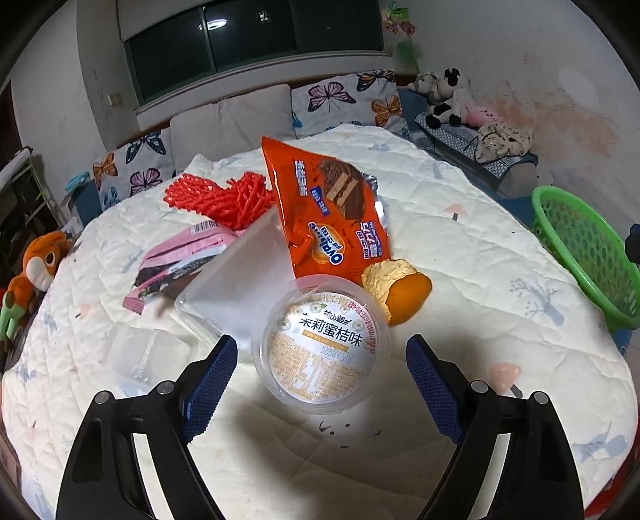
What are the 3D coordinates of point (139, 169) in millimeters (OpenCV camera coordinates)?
(-841, -483, 854)

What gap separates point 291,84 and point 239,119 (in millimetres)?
295

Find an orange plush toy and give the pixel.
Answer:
(36, 268)

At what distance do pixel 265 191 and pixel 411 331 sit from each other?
0.177 metres

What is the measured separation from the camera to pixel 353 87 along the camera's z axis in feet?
2.915

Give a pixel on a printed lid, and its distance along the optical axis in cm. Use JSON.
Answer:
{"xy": [320, 348], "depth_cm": 11.8}

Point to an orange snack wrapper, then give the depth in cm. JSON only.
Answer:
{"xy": [324, 212], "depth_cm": 16.8}

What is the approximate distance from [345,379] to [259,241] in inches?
3.85

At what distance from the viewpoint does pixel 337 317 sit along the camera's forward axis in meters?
0.123

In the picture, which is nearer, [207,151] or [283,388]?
[283,388]

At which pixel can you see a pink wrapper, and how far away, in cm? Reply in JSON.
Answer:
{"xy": [180, 256], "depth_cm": 18.4}

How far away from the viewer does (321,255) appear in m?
0.159

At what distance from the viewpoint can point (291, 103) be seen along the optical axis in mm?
907

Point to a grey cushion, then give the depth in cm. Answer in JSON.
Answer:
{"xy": [232, 128], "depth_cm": 89.1}

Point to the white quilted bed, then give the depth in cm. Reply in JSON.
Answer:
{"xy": [460, 240], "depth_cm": 20.1}

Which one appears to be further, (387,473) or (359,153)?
(359,153)

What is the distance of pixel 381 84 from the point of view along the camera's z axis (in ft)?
2.942

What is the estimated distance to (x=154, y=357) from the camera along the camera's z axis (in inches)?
6.28

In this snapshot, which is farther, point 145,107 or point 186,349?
point 145,107

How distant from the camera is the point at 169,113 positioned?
1324 millimetres

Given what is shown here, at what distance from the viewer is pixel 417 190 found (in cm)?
27.0

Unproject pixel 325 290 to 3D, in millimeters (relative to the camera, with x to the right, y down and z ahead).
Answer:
(3, 9, 129)

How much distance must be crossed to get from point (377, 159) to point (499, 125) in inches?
35.65
